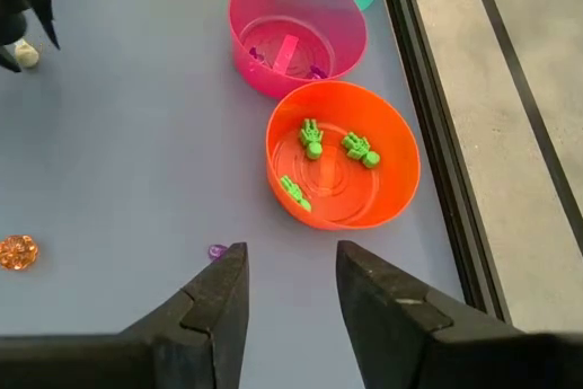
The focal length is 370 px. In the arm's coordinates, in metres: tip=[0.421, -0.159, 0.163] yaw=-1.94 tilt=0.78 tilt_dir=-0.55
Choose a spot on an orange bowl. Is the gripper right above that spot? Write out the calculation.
Orange bowl: pixel (359, 196)
Going straight down, the gripper lands at: (229, 316)
Offset right in the image ≈ 0.103 m
Offset up in the image ≈ 0.097 m
Image right, in the arm's axes = (cos(yaw), sin(yaw)) = (cos(-1.94), sin(-1.94)) = (-0.361, -0.933)
Image up, in the arm's axes = (-sin(yaw), cos(yaw)) = (0.933, -0.361)
Move = offset right × image right + offset up × image up = 0.103 × (-0.361, -0.933) + 0.097 × (0.933, -0.361) = (0.053, -0.131) m
Target = tip + move = (0.421, -0.159) + (0.053, -0.131) = (0.474, -0.290) m
Distance to move = √(0.053² + (-0.131)²) = 0.141 m
Lined up (within 0.02 m)? 0.141 ≥ 0.02, so no
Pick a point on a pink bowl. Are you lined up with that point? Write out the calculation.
Pink bowl: pixel (298, 37)
Going straight down, the gripper lands at: (229, 316)
Offset right in the image ≈ 0.054 m
Offset up in the image ≈ 0.253 m
Image right, in the arm's axes = (cos(yaw), sin(yaw)) = (cos(-1.94), sin(-1.94)) = (-0.361, -0.933)
Image up, in the arm's axes = (-sin(yaw), cos(yaw)) = (0.933, -0.361)
Move = offset right × image right + offset up × image up = 0.054 × (-0.361, -0.933) + 0.253 × (0.933, -0.361) = (0.217, -0.142) m
Target = tip + move = (0.421, -0.159) + (0.217, -0.142) = (0.638, -0.301) m
Distance to move = √(0.217² + (-0.142)²) = 0.259 m
Lined up (within 0.02 m)? 0.259 ≥ 0.02, so no
